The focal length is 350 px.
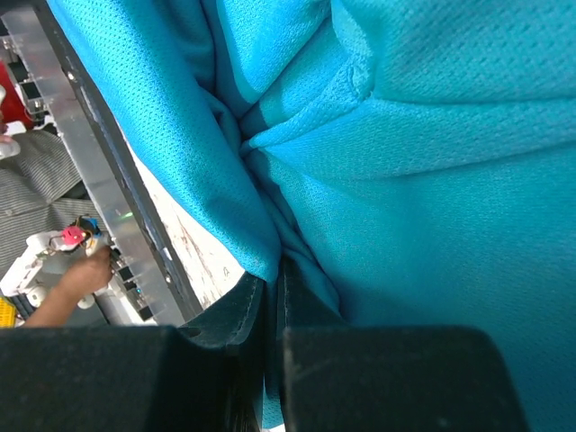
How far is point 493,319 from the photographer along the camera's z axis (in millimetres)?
82

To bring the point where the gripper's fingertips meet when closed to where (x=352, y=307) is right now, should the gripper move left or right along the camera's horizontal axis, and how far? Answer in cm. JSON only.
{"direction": "right", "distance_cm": 2.9}

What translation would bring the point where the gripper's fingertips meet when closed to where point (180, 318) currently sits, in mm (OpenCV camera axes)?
(-155, 127, 367)

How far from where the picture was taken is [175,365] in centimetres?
4.1

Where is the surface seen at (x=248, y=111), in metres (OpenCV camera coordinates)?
(-0.015, -0.038, 0.126)

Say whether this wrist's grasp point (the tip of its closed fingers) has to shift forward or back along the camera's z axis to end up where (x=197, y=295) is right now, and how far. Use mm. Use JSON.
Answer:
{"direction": "forward", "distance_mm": 210}

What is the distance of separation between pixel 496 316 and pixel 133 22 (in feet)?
0.402

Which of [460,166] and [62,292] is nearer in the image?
[460,166]

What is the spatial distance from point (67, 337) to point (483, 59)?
66 mm

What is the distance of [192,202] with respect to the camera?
0.112 m

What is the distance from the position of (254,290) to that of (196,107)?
0.059 meters

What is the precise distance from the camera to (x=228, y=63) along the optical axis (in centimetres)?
12.4

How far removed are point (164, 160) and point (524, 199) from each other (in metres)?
0.095

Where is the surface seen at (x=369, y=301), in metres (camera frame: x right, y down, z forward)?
(0.027, 0.028, 0.120)

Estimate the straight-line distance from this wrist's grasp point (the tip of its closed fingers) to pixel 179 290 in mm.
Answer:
308

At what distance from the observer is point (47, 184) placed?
0.928 m

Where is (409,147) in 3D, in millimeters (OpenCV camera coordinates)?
(24, -15, 73)

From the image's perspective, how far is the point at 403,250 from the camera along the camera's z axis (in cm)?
9.7

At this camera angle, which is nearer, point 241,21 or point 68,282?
point 241,21

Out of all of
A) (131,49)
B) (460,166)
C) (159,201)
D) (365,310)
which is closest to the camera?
(460,166)

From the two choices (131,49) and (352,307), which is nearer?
(131,49)

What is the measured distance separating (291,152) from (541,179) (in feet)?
0.215

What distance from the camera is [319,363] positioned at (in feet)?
0.106

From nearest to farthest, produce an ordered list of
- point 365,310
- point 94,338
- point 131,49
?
point 94,338, point 131,49, point 365,310

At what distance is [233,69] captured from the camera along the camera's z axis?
12.0 cm

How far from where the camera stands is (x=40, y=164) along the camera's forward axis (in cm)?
91.6

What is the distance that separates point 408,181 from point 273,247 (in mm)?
57
